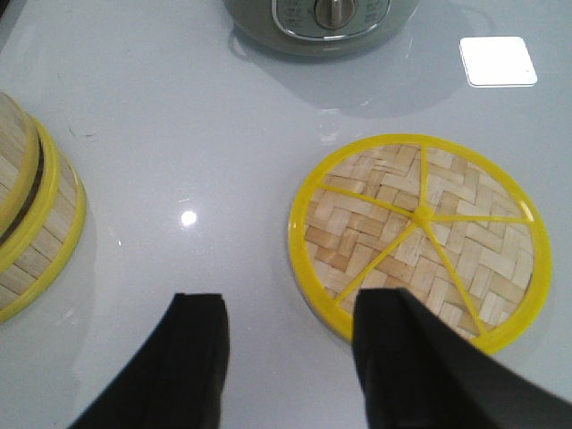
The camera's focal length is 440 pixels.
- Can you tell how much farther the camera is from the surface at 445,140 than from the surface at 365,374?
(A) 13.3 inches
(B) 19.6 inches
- (A) 13.3 inches
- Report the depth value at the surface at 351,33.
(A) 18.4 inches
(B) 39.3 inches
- (A) 18.4 inches
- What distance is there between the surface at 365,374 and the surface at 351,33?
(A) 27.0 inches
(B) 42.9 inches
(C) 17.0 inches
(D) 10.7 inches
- (C) 17.0 inches
